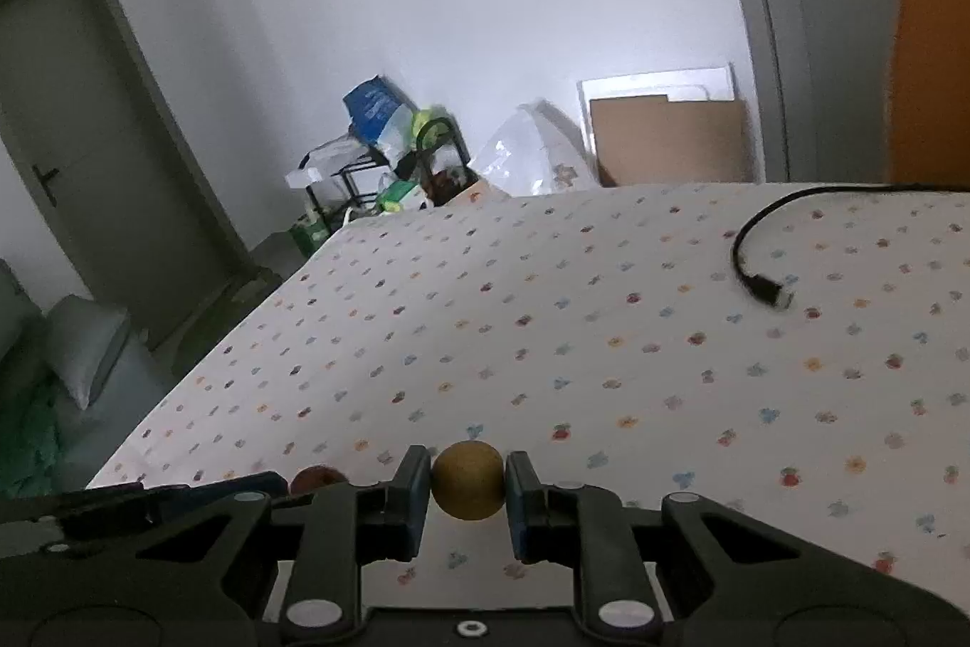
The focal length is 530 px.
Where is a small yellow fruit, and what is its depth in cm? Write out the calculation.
Location: (470, 468)
Opposite edges: (467, 441), (467, 520)
Span in pixels = 520 − 441 = 79 px
True span ≈ 2.0 cm
Distance from the camera = focal length × true span ÷ span in pixels = 530 × 2.0 ÷ 79 = 13.4 cm
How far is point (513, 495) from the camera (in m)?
0.11
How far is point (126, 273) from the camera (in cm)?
216.1
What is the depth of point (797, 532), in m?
0.14
